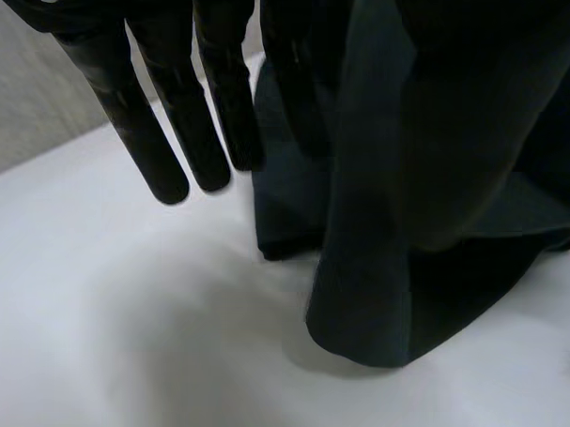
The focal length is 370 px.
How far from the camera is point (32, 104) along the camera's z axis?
546mm

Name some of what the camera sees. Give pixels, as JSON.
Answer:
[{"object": "garment", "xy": [385, 227]}]

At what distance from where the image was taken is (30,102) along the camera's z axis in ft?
1.782

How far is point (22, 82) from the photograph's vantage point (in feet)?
1.738

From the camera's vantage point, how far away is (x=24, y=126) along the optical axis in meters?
0.547

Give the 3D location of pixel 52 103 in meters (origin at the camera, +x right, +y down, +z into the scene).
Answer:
(-0.358, -0.169, 0.562)

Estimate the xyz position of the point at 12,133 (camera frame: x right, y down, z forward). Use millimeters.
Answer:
(-402, -118, 538)

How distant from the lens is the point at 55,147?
582 millimetres

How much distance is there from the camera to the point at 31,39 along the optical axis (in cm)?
52.5

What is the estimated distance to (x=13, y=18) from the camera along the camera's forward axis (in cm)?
50.7

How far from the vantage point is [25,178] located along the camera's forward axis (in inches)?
18.85
